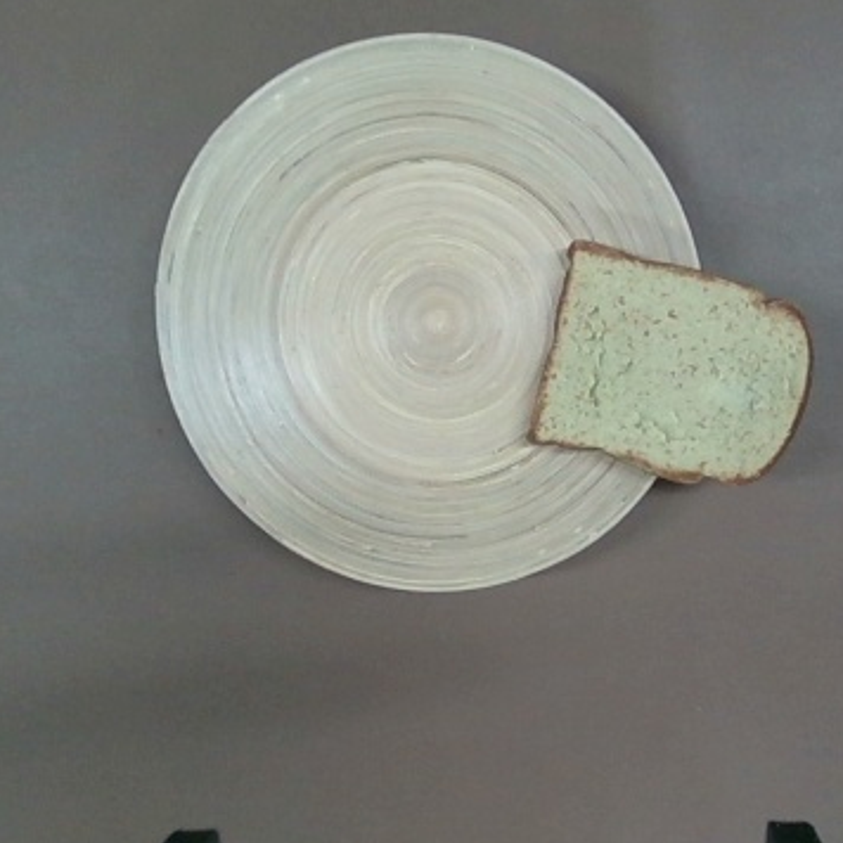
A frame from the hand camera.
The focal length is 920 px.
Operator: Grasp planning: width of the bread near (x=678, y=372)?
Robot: 14 cm
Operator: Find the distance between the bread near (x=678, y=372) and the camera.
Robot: 50 cm
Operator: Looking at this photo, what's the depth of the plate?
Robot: 53 cm
